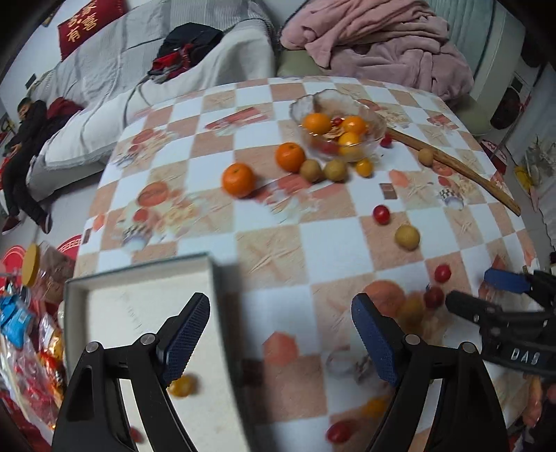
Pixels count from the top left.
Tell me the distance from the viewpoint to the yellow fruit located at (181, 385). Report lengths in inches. 5 in
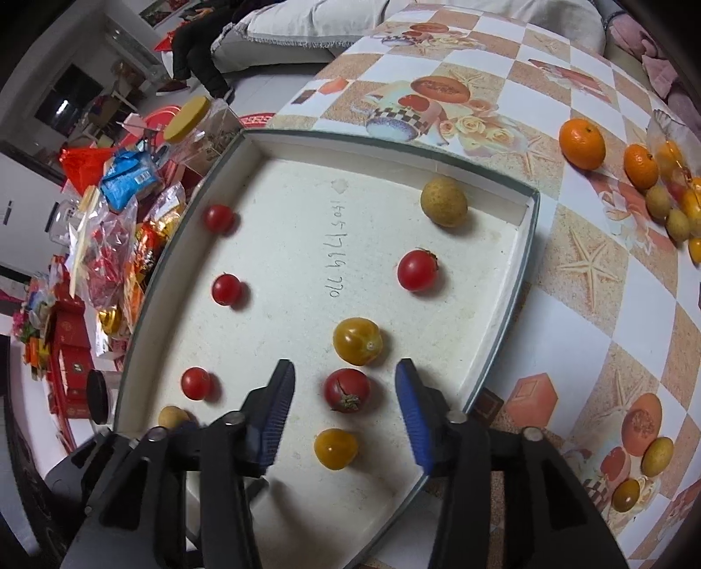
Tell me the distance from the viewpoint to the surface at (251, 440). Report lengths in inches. 3 in
